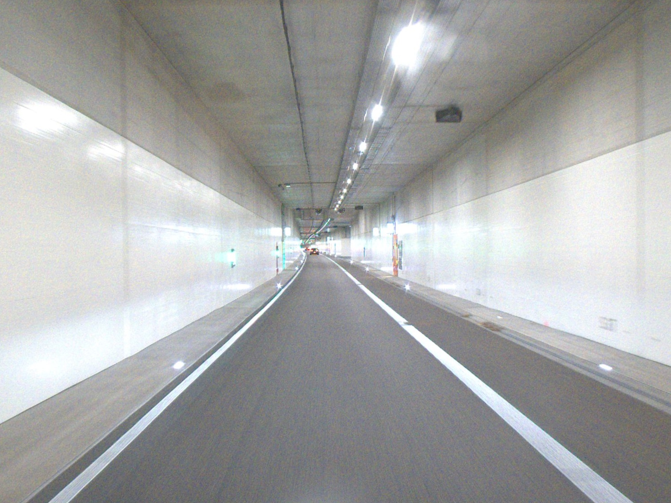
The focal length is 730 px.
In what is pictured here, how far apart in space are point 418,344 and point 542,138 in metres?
5.85

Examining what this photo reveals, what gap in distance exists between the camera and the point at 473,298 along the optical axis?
22.8 meters

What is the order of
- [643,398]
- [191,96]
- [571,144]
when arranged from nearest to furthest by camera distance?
[643,398] → [571,144] → [191,96]

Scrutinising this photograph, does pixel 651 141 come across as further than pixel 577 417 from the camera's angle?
Yes

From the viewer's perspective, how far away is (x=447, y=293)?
25.5m

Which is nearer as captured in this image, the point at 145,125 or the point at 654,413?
the point at 654,413

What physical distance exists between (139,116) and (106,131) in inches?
72.7

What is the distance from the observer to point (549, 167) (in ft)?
49.2

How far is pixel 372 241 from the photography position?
214ft

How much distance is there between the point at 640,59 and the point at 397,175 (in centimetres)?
2528

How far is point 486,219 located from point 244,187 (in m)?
9.72

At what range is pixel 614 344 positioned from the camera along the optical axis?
11.5m

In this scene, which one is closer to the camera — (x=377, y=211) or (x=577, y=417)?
(x=577, y=417)

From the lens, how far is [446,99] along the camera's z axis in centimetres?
1781

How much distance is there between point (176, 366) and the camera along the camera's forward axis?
9570 mm

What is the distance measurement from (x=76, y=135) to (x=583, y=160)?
8744 millimetres

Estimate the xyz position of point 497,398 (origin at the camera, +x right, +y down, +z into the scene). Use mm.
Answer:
(1720, 1484, 7716)

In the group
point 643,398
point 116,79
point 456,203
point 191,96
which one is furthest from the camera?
point 456,203

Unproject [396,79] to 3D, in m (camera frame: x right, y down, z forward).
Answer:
(1.30, -3.50, 15.54)

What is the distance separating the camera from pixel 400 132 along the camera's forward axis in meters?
22.8

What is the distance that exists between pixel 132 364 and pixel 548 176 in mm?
9327

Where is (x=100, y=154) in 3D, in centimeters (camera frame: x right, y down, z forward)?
(-297, -118, 925)

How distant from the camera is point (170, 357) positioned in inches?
407
